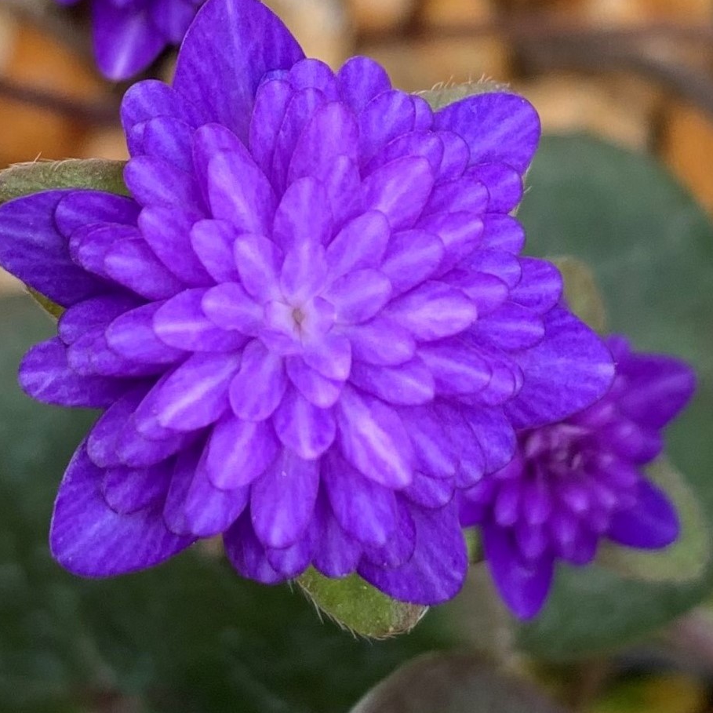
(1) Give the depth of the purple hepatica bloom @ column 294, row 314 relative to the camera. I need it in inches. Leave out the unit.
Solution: 3.0
